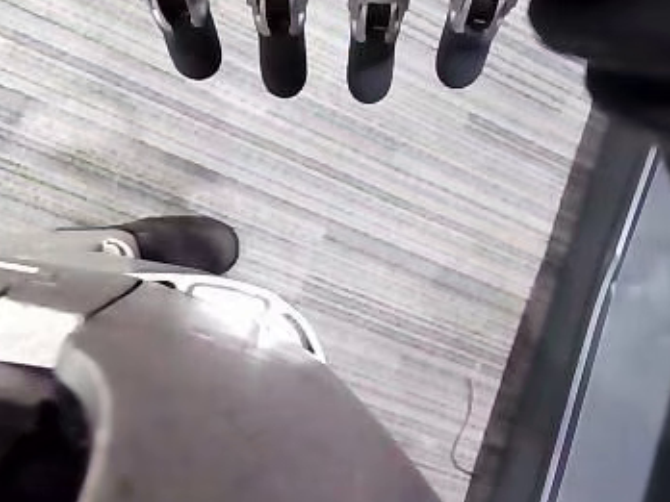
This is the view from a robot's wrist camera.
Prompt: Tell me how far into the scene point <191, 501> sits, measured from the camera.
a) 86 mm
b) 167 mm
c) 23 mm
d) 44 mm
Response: a

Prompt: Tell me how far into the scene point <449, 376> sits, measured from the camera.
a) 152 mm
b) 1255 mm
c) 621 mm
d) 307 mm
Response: c

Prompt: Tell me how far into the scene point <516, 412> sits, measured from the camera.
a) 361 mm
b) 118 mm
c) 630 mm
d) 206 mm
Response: c

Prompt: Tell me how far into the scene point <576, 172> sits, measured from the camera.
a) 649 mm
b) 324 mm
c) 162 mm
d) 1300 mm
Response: a

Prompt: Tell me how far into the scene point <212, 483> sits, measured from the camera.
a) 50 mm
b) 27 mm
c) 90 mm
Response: c

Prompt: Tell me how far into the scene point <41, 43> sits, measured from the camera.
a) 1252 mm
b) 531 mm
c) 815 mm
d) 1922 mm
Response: b

